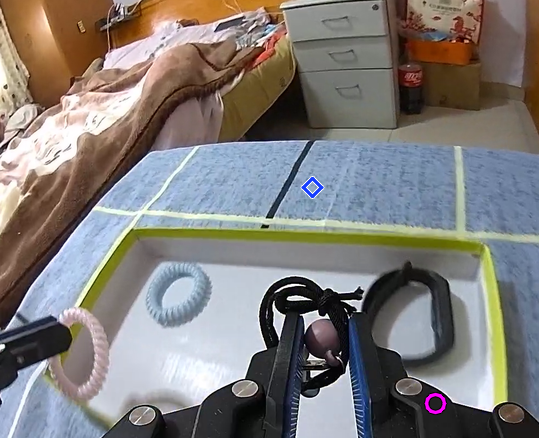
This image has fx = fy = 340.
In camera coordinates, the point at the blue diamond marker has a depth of 299 millimeters.
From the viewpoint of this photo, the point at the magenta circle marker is 61 millimeters away.
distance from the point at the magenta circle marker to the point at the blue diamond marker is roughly 248 millimeters
